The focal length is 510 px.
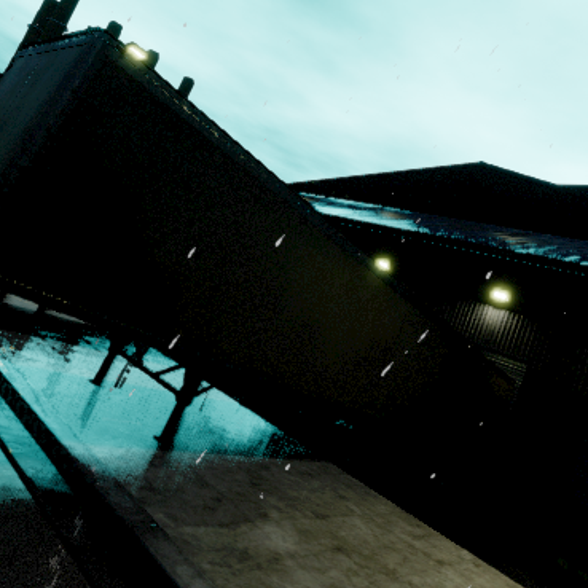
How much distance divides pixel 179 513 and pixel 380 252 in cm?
1671

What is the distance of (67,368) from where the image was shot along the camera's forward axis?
9.24 meters

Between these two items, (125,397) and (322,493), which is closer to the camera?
(322,493)

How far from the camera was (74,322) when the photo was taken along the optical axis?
13681 millimetres

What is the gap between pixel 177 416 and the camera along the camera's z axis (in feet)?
24.6

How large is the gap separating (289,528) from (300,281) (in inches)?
139

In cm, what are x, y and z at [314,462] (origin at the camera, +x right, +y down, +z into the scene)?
(41, 299, 954)

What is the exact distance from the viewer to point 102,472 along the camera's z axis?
5780mm

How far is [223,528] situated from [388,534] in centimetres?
282

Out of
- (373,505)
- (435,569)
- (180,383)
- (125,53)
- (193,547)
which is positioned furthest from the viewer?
(180,383)

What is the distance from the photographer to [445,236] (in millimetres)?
12656

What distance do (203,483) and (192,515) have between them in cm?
95

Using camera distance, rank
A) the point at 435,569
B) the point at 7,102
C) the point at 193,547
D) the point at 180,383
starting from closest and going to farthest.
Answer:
the point at 193,547
the point at 7,102
the point at 435,569
the point at 180,383

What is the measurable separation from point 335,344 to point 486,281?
10544 mm

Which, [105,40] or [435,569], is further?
[435,569]

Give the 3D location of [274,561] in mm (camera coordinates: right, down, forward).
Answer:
(-169, 2631, 5390)

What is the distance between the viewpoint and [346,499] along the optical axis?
8.20 metres

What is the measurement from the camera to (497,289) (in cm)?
1746

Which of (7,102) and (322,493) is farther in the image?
(322,493)

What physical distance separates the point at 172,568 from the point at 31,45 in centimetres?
658

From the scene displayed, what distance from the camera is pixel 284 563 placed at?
544cm

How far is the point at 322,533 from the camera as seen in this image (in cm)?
656

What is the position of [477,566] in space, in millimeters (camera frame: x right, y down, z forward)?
(2633, 3831, 7555)
